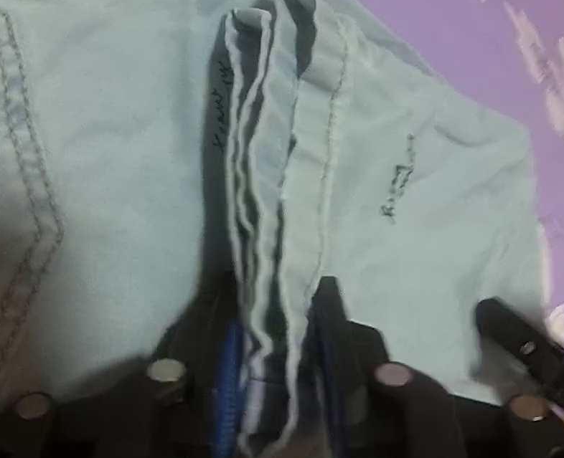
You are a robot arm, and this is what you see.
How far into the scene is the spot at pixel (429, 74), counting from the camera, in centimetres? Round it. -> 19
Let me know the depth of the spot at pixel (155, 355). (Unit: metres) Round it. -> 0.09
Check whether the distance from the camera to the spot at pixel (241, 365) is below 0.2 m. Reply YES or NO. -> YES.
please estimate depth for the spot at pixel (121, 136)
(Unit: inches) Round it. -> 4
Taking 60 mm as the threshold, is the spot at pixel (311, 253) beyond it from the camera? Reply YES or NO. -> YES.
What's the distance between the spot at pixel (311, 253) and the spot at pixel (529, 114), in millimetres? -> 384
